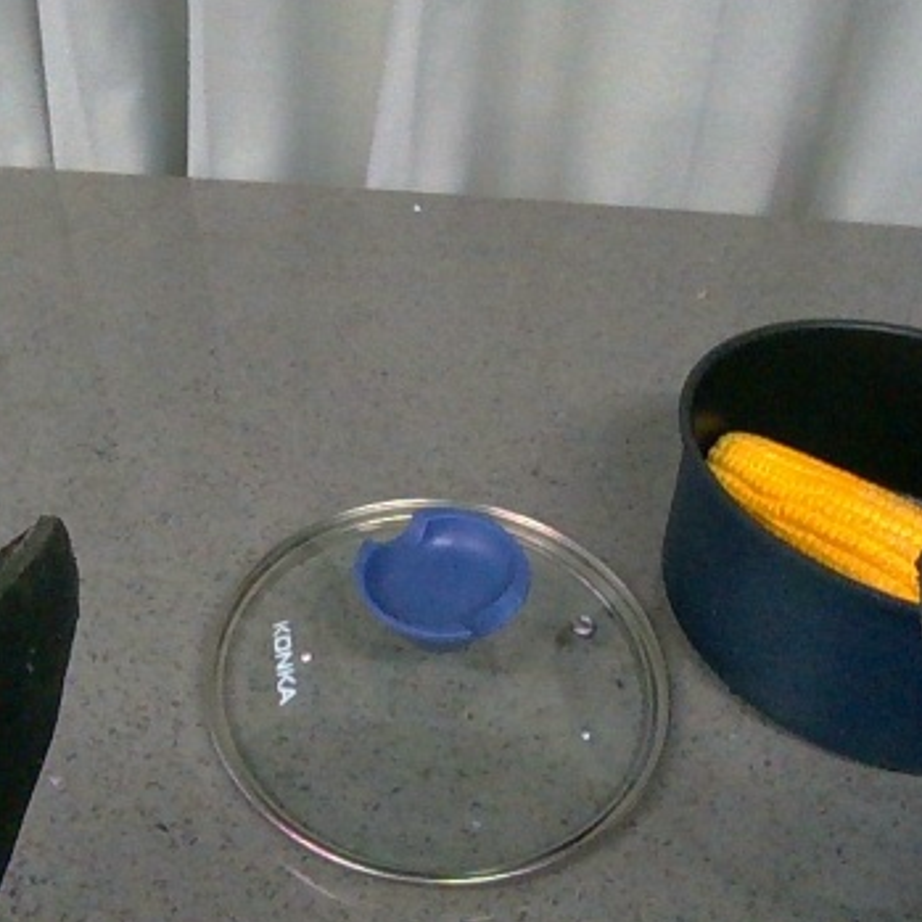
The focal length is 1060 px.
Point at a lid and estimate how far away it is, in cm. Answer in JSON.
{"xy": [442, 682], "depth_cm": 38.4}
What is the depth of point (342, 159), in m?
0.76
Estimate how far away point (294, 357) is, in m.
0.57
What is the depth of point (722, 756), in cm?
36.1
